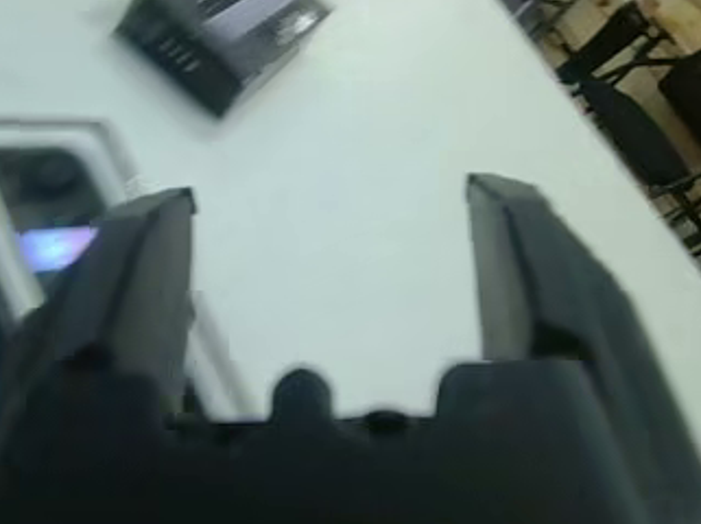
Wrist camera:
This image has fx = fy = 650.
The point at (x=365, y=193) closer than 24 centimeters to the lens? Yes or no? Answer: no
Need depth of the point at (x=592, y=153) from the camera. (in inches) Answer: Estimated at 24.2 inches.
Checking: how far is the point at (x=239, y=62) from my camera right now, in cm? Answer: About 24.5 centimeters from the camera.
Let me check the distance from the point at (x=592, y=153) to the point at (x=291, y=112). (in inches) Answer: It's about 16.0 inches.
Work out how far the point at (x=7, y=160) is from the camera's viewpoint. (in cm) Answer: Its depth is about 15.7 centimeters.
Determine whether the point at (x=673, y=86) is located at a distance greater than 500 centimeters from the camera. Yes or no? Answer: no
